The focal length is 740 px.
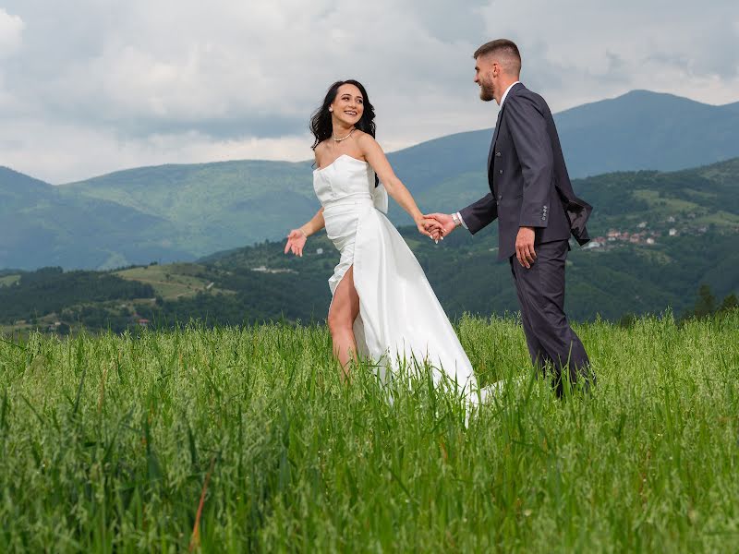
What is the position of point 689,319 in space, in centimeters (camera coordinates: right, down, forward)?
(498, 67, 1157)

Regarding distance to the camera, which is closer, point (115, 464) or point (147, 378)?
point (115, 464)

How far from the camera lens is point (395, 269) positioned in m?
7.18

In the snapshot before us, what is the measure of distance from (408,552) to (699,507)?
1.47 metres

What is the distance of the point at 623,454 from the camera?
151 inches

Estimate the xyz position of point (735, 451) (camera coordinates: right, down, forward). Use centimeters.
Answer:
(204, 97, 414)

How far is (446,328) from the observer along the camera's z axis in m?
7.01

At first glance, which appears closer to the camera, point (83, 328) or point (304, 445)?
point (304, 445)

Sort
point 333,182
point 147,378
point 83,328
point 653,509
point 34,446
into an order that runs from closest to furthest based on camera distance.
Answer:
1. point 653,509
2. point 34,446
3. point 147,378
4. point 333,182
5. point 83,328

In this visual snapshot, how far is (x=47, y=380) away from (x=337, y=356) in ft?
8.21

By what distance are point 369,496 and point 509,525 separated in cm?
66

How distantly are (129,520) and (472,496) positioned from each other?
5.08 feet

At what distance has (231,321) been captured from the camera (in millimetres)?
9664

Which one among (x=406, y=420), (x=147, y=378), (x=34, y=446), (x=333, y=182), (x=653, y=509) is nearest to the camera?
(x=653, y=509)

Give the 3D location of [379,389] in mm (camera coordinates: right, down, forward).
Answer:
(69, 800, 5297)

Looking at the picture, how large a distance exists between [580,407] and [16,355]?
18.5 ft

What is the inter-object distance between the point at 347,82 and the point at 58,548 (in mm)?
5418

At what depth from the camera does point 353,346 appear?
7.01 meters

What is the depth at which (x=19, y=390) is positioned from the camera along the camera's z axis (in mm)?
5172

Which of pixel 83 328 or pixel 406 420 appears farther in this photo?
pixel 83 328

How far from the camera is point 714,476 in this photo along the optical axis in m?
3.86

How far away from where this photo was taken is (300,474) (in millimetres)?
3678

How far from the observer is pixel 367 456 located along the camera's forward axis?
4.01 meters
